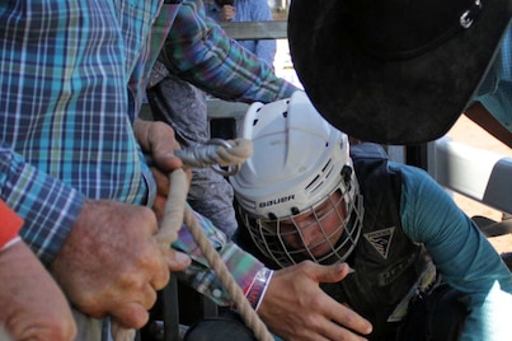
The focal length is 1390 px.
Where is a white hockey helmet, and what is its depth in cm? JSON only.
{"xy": [297, 185], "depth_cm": 219.6}
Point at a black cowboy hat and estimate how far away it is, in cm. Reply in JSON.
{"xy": [400, 36], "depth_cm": 195.5}
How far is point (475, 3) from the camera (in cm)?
188.7
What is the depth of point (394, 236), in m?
2.324
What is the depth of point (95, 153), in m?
1.647
